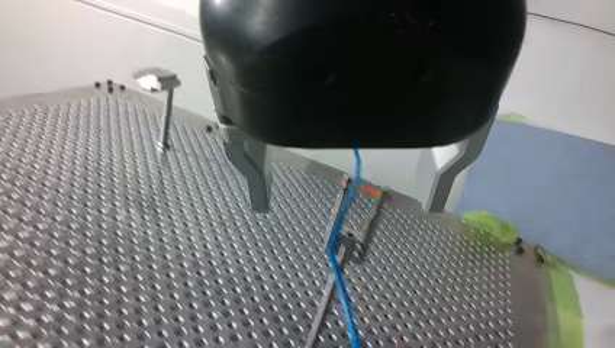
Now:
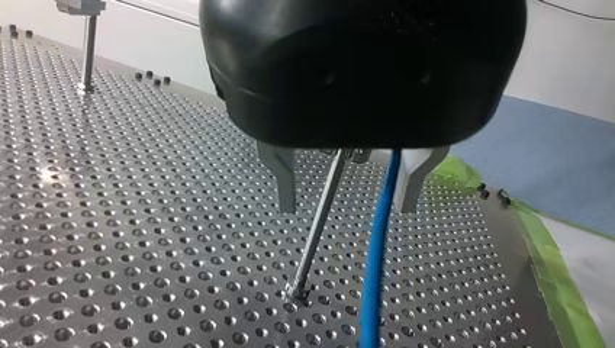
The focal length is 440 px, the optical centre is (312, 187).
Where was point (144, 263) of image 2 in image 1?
[192, 324]
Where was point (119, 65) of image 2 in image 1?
[193, 117]
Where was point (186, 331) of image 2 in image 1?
out of view
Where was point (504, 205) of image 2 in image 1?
[537, 262]
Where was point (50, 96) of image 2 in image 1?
[134, 157]
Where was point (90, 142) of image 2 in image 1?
[162, 204]
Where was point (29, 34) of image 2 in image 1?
[122, 88]
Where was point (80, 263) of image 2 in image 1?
[145, 322]
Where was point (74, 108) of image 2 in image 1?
[153, 168]
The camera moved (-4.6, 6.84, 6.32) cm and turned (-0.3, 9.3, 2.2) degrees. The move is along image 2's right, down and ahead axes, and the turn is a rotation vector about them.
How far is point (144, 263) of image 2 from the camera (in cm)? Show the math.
In image 1: (192, 324)
Lens distortion: small
With the camera's turn undone = (192, 324) rotated by (0.3, -9.3, -2.2) degrees = (117, 336)
Parallax in y = 336 - 263 = 73 px
Pixels from centre = 336 - 187 = 149 px
Depth = (focal length · move down - pixels from centre · move ahead) / parallax = (440 · 6.84 - 149 · 6.32) / 73 = (3009.6 - 941.68) / 73 = 2067.92 / 73 = 28.3 cm
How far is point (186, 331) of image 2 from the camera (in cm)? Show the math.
In image 1: out of view, so can't triangulate
Estimated depth ≈ 24.8 cm
